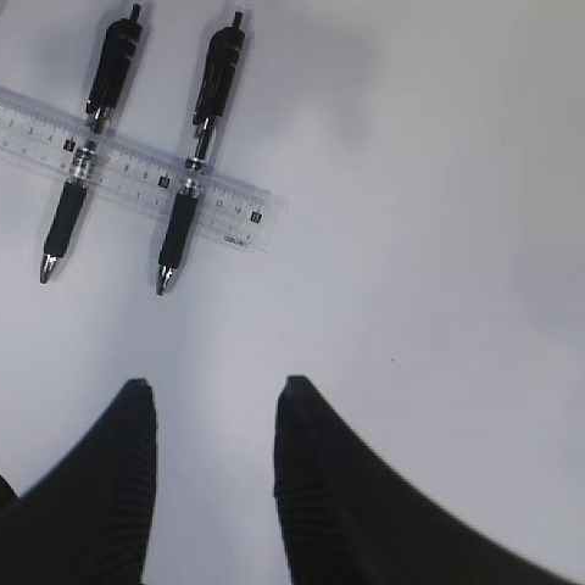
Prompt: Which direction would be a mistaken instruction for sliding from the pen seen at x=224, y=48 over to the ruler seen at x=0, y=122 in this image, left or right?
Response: right

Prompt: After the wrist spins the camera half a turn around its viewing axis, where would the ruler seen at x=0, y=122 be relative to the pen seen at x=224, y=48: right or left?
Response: right

